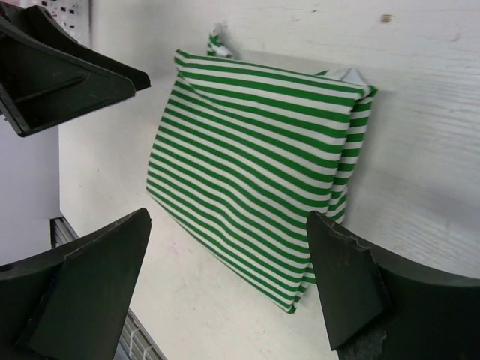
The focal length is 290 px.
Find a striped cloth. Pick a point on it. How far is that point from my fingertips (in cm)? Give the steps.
Where the fingertips would meet: at (227, 217), depth ≈ 14.9 cm
Striped cloth: at (257, 146), depth ≈ 23.0 cm
Ahead = object depth - fingertip depth = 23.0 - 14.9 = 8.1 cm
Right of the fingertips ≈ 2.0 cm
Down from the fingertips ≈ -4.6 cm
Distance = sqrt(ahead^2 + right^2 + down^2) = sqrt(8.1^2 + 2.0^2 + (-4.6)^2) = 9.5 cm
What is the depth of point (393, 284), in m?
0.066
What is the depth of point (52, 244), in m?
0.861
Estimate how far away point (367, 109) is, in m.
0.183
